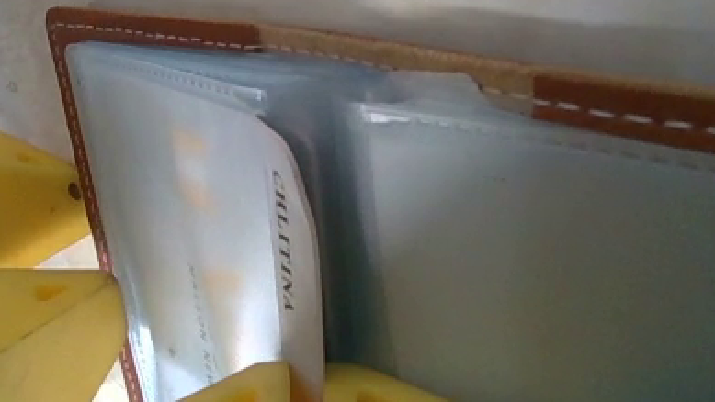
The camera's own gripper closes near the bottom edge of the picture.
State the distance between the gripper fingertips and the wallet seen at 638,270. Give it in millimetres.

46

